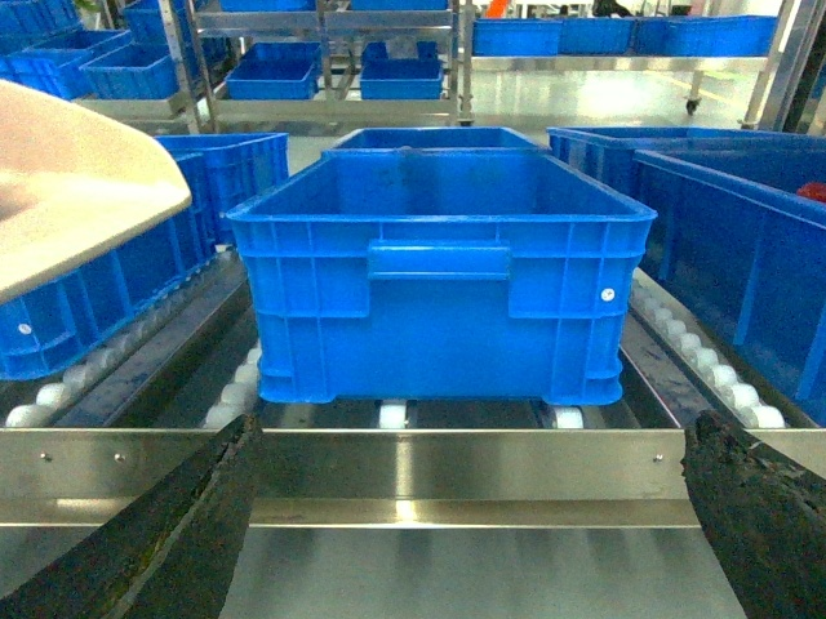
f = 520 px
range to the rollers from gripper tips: 342 mm
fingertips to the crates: 279 mm
